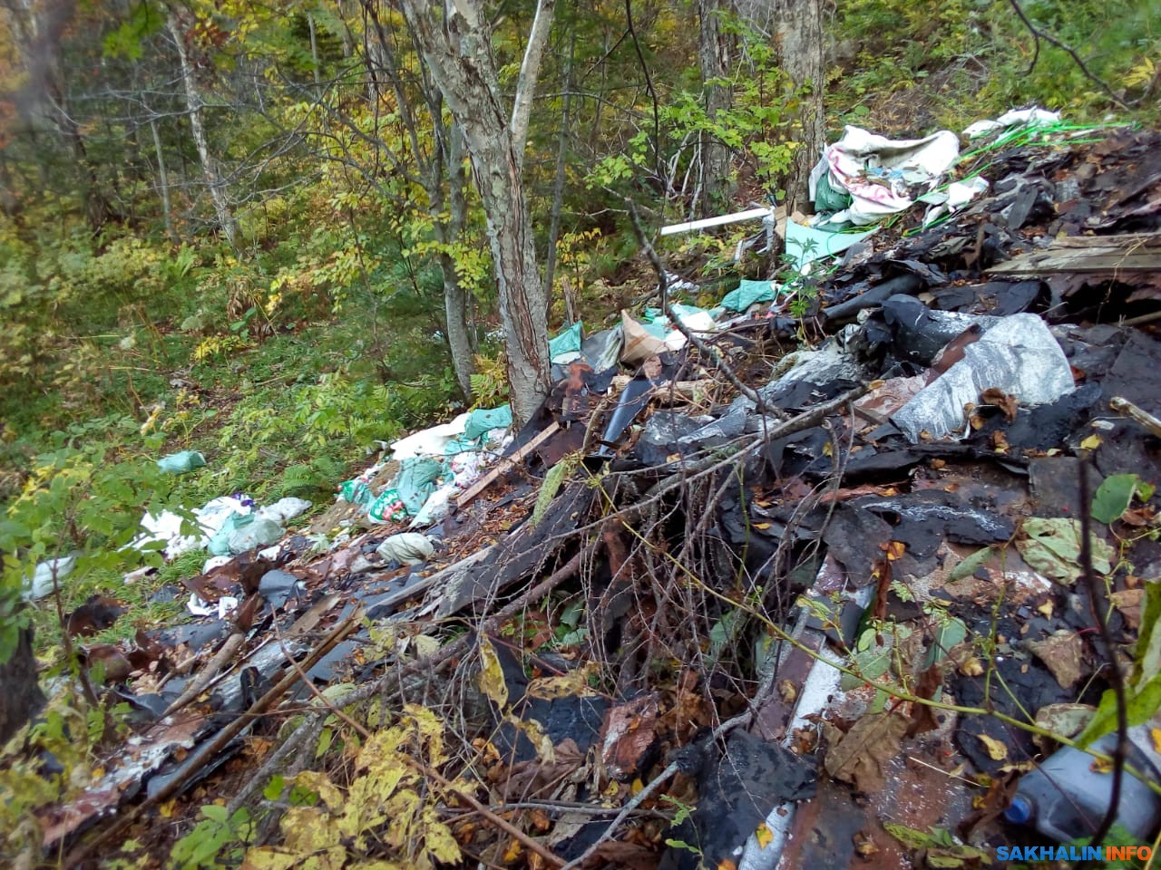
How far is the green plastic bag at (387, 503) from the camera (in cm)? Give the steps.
Edge pixels: (367, 514), (408, 514)
Real size ≈ 29.0 cm
Size in pixels = 408 − 367 = 41 px
Focal length ≈ 640 px
Depth = focal length × real size / size in pixels = 640 × 29.0 / 41 = 452.7 cm
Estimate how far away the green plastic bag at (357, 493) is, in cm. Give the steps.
Edge pixels: (338, 495), (373, 495)
Real size ≈ 27.2 cm
Size in pixels = 373 − 338 = 35 px
Depth = focal length × real size / size in pixels = 640 × 27.2 / 35 = 497.4 cm
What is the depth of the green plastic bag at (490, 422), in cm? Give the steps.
Edge pixels: (464, 428), (511, 411)
Real size ≈ 38.7 cm
Size in pixels = √((511 − 464)² + (428 − 411)²) = 50 px
Depth = focal length × real size / size in pixels = 640 × 38.7 / 50 = 495.4 cm
